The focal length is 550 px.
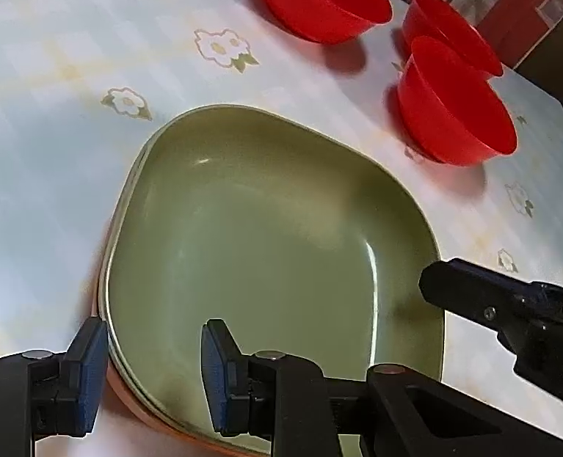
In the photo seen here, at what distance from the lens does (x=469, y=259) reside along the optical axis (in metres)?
0.362

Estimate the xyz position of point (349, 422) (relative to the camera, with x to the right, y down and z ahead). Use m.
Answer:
(0.014, 0.036, 0.099)

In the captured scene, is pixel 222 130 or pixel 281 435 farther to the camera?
pixel 222 130

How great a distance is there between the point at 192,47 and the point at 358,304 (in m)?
0.176

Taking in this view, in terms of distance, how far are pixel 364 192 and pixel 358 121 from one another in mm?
119

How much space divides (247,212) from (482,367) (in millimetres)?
182

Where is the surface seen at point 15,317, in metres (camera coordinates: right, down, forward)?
(-0.093, 0.033, 0.178)

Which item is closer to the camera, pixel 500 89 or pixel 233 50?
pixel 233 50

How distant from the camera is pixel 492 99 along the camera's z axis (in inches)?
16.60

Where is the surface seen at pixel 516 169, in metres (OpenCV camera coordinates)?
(0.226, -0.052, 0.488)

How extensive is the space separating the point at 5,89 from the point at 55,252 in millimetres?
86

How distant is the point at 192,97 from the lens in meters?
0.289

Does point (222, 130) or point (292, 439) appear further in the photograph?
point (222, 130)

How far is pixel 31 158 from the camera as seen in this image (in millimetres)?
214

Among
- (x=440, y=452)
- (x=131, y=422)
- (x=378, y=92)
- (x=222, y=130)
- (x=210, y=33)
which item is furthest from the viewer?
(x=378, y=92)

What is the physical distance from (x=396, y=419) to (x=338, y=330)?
15.9 cm

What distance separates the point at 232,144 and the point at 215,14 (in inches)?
5.93

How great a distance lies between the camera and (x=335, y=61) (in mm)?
396

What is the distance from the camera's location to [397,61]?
0.457 meters

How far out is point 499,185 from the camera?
44.5 cm

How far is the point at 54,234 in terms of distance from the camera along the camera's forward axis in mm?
204

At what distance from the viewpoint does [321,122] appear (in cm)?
34.3

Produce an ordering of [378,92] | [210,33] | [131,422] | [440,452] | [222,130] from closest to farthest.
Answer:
[440,452] → [131,422] → [222,130] → [210,33] → [378,92]
